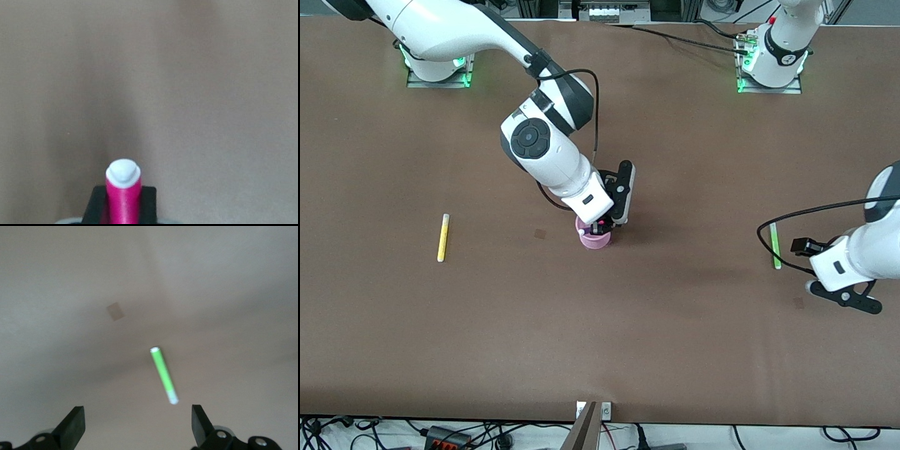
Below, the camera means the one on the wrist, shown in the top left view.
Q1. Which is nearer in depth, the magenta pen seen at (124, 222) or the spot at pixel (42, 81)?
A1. The magenta pen seen at (124, 222) is closer to the camera.

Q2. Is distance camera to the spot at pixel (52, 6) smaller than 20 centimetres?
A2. No.

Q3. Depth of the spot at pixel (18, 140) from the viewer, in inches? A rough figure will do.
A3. It's 13 inches away.

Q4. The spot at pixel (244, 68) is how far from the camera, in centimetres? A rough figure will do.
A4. It's 34 centimetres away.

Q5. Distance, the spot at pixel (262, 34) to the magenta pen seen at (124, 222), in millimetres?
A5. I get 270 millimetres.

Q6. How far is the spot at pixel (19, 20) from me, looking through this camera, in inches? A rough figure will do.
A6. 14 inches.

